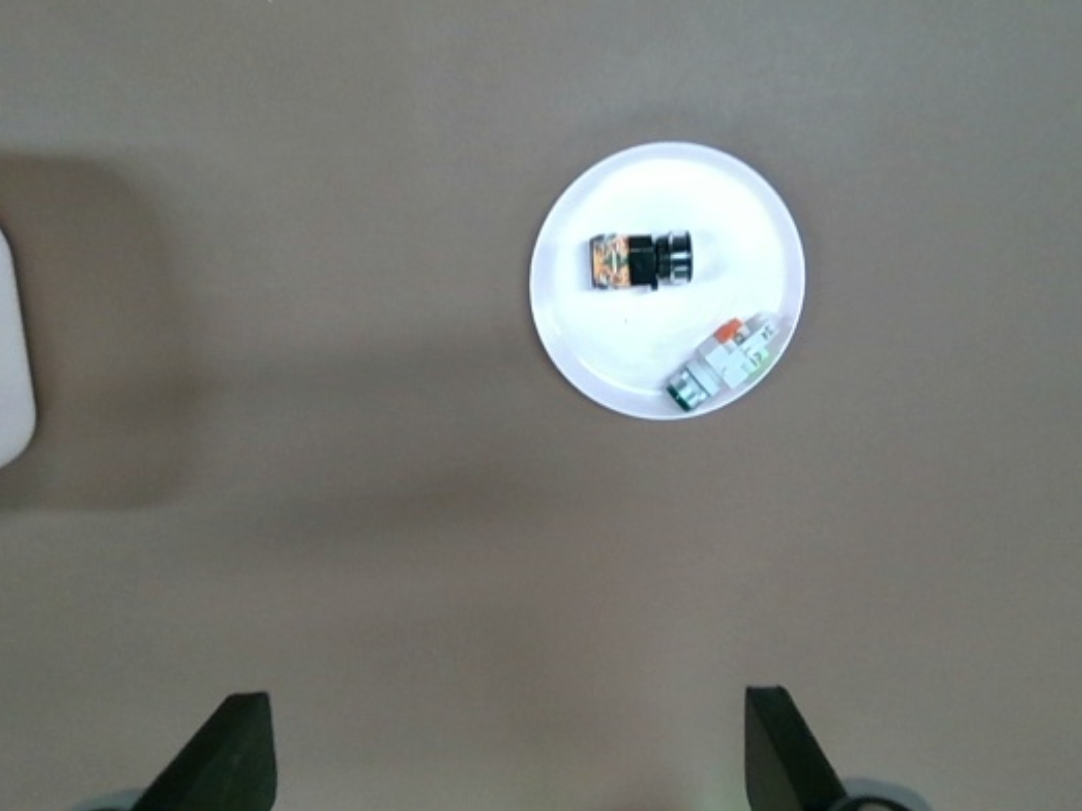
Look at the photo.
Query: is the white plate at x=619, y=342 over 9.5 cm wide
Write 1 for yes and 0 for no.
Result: 1
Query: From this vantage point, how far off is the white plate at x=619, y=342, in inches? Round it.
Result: Looks like 22 in.
